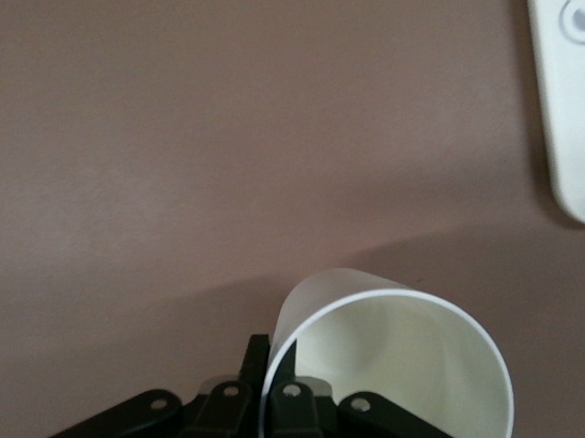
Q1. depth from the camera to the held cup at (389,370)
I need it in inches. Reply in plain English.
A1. From where the picture was taken, the held cup at (389,370) is about 7.7 inches away.

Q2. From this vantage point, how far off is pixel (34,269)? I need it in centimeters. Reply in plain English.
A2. Seen from the camera, pixel (34,269) lies at a depth of 26.3 centimeters.

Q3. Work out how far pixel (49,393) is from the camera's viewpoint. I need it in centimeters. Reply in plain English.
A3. From where the picture was taken, pixel (49,393) is about 26.7 centimeters away.

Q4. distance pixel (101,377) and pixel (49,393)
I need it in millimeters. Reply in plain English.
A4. Measured in 3D, the distance from pixel (101,377) to pixel (49,393) is 35 millimeters.

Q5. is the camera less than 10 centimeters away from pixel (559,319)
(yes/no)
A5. no

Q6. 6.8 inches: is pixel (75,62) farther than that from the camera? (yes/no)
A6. yes

